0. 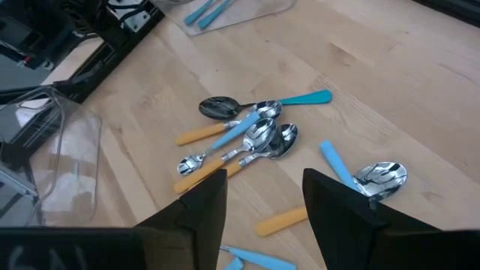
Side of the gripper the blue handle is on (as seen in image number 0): right
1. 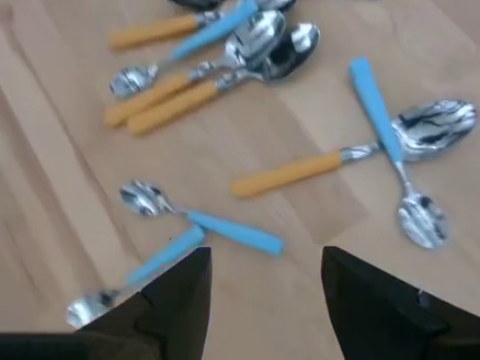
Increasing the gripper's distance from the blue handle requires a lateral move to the left.
